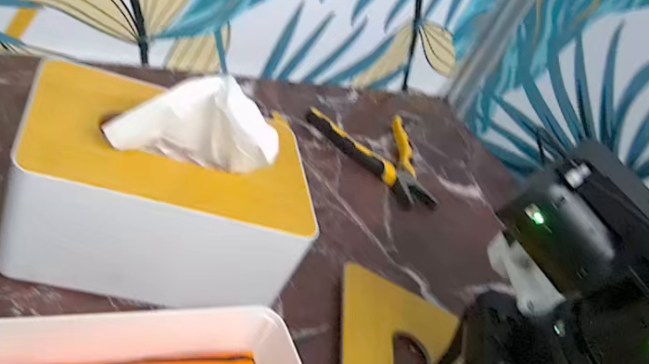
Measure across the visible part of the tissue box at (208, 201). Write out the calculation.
Real span: about 20.7 cm
Edge pixels: (11, 165), (316, 221)
Span in the image = sqrt((316 - 11)^2 + (221 - 165)^2) = 310 px
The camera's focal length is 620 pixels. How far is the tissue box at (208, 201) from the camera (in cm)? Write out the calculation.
Distance from the camera = focal length * real span / span in the image = 620 * 20.7 / 310 = 41.4 cm
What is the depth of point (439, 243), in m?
0.659
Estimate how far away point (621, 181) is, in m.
0.342
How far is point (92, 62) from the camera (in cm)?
67.4
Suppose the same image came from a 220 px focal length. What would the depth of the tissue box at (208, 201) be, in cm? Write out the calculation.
Distance from the camera = focal length * real span / span in the image = 220 * 20.7 / 310 = 14.7 cm
